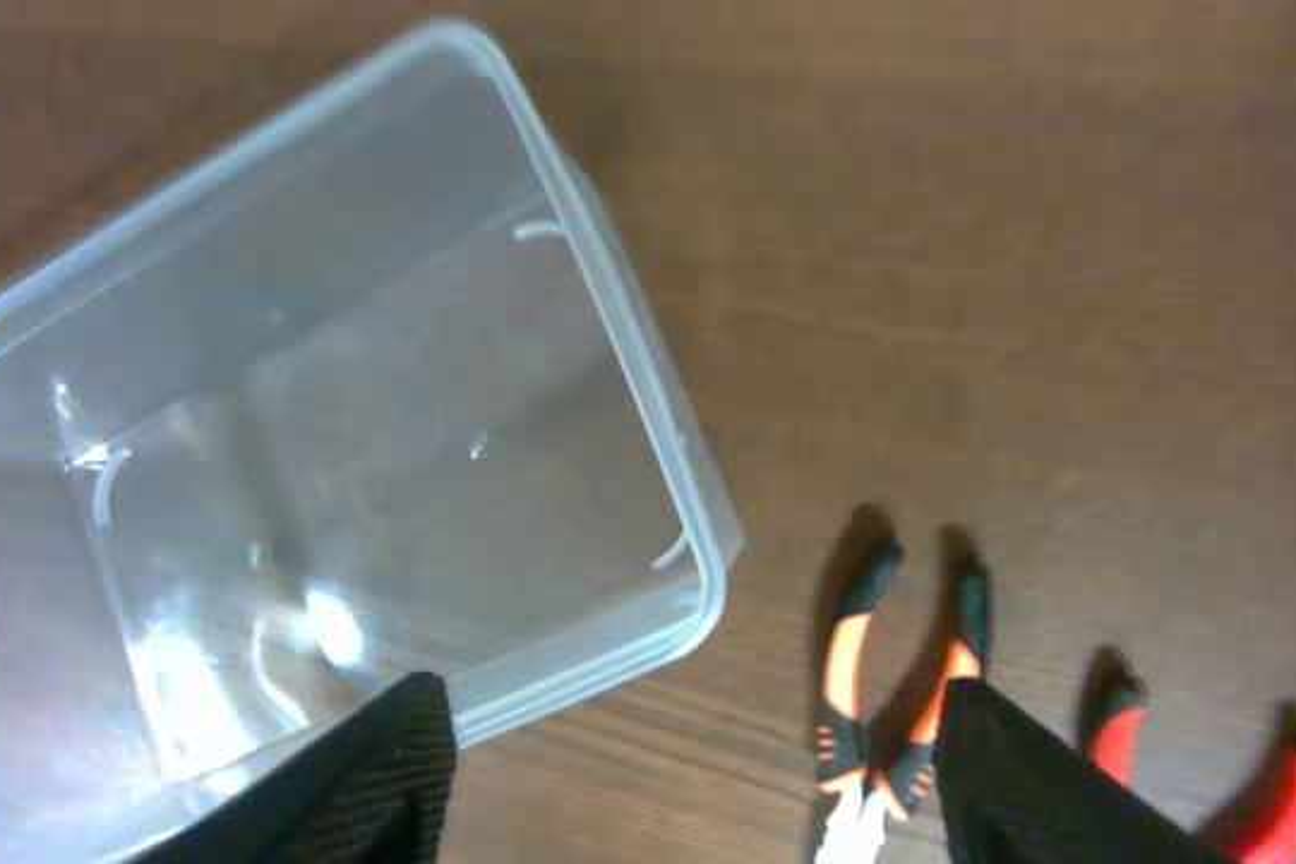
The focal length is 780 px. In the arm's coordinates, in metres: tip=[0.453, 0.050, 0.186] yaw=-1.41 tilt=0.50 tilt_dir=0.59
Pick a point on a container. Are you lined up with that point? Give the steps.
Container: at (322, 459)
Spot straight below the gripper: (813, 539)
Offset right in the picture ≈ -0.211 m
Offset up in the picture ≈ 0.027 m
Picture right, in the arm's axes = (cos(yaw), sin(yaw)) = (cos(-1.41), sin(-1.41)) = (0.160, -0.987)
Picture up, in the arm's axes = (-sin(yaw), cos(yaw)) = (0.987, 0.160)
Move = offset right × picture right + offset up × picture up = -0.211 × (0.160, -0.987) + 0.027 × (0.987, 0.160) = (-0.007, 0.213) m
Goal = tip + move = (0.453, 0.050) + (-0.007, 0.213) = (0.446, 0.263) m
Distance to move = √((-0.007)² + 0.213²) = 0.213 m
Lined up (within 0.02 m)? 0.213 ≥ 0.02, so no
